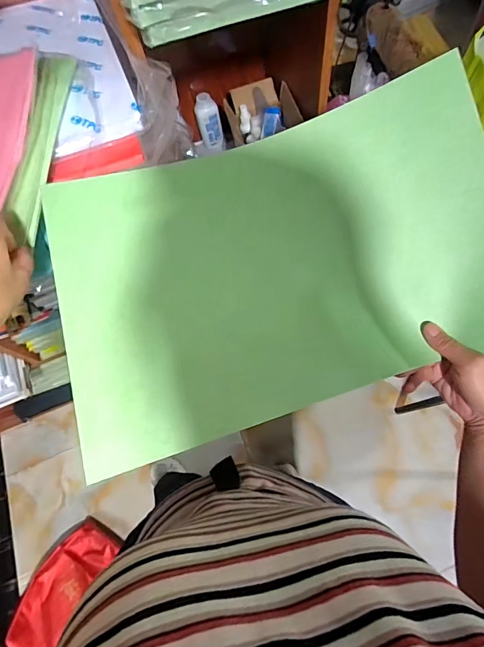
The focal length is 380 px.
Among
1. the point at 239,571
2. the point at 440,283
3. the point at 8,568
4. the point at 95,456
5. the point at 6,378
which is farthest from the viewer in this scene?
the point at 8,568

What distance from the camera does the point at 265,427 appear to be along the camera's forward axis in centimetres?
137.1

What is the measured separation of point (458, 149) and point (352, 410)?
46.87 inches

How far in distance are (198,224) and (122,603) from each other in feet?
1.029

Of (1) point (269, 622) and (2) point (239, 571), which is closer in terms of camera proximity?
(1) point (269, 622)

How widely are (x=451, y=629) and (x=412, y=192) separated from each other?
35.4 cm

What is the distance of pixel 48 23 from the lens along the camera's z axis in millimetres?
535

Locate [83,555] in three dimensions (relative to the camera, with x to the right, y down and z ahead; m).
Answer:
(-0.496, 0.725, 1.316)

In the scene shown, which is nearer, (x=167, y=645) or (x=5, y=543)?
(x=167, y=645)

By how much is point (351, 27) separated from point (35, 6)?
25.97 inches

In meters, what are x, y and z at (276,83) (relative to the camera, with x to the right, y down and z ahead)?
(0.072, -0.509, 0.750)

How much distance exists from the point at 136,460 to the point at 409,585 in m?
0.217

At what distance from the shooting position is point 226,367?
373 mm

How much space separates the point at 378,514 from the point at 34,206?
4.492 feet

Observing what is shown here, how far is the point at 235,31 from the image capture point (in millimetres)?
724

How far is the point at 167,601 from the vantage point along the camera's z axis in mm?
228

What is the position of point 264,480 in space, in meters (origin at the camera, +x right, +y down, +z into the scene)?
(0.029, 0.184, 0.471)

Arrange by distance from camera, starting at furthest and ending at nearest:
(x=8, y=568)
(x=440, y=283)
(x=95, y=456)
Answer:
(x=8, y=568)
(x=440, y=283)
(x=95, y=456)

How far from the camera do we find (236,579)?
240 mm

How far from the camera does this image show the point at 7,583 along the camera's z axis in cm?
135.4

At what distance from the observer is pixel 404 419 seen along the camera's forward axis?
1.332 meters

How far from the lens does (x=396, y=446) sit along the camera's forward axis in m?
1.331

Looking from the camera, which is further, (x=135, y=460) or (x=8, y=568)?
(x=8, y=568)
